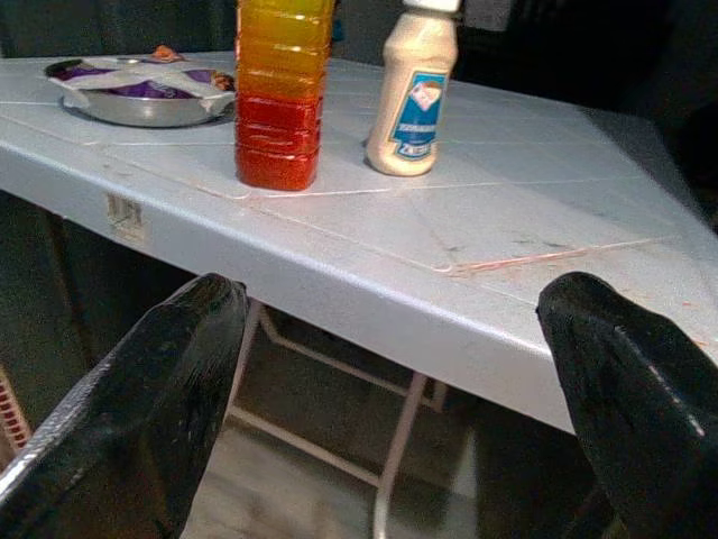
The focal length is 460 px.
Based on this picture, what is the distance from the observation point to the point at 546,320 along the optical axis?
3.82 inches

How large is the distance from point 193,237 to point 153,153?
0.380 ft

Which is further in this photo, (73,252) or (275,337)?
(275,337)

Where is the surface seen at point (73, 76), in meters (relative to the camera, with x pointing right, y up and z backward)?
(-0.248, 0.162, -0.392)

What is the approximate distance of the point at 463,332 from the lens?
213 mm

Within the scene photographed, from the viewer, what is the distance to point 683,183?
1.537ft

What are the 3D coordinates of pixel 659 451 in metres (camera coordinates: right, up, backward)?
(0.041, -0.025, -0.061)

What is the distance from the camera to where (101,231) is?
30.2 cm

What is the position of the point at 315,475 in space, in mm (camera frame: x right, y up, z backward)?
(-86, -416, -893)

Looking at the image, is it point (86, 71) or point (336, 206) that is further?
point (86, 71)

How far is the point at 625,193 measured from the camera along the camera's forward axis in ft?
1.346

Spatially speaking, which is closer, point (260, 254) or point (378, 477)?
point (260, 254)

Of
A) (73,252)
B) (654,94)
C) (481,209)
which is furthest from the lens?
(654,94)

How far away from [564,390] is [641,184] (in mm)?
436

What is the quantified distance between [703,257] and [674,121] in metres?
0.612

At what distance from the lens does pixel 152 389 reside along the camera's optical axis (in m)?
0.060

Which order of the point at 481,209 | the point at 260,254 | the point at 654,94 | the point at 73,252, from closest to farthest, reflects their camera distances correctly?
1. the point at 260,254
2. the point at 481,209
3. the point at 73,252
4. the point at 654,94

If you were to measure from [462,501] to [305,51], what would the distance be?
87.7cm

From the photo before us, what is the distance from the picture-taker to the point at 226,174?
1.065 feet

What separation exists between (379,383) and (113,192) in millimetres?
755

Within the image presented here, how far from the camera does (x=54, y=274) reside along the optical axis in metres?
0.668

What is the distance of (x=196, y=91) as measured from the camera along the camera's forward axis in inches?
15.67

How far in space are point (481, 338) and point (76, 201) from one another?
272 millimetres
